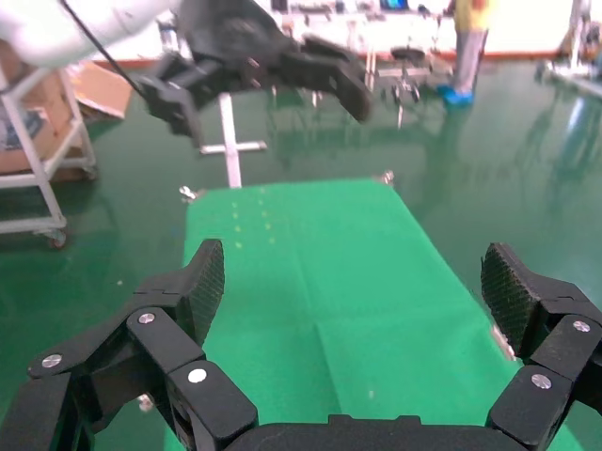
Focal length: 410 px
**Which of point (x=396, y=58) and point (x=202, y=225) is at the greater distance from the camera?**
point (x=396, y=58)

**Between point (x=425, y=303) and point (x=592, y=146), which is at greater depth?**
point (x=592, y=146)

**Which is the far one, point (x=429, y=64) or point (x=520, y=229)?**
point (x=429, y=64)

